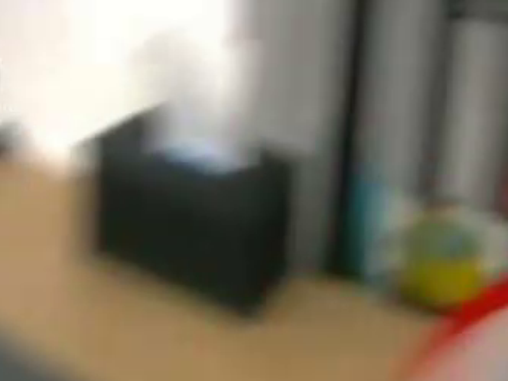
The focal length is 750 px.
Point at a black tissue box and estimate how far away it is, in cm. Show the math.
Position in the image: (208, 231)
Endpoints: (97, 178), (286, 242)
Size in the image = sqrt((286 - 97)^2 + (242 - 178)^2) = 200 px
Real size ≈ 19.9 cm
Distance from the camera = focal length * real size / size in the image = 750 * 19.9 / 200 = 74.6 cm
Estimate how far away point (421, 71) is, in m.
1.432
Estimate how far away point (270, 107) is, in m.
0.914
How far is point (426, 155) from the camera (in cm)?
145.6
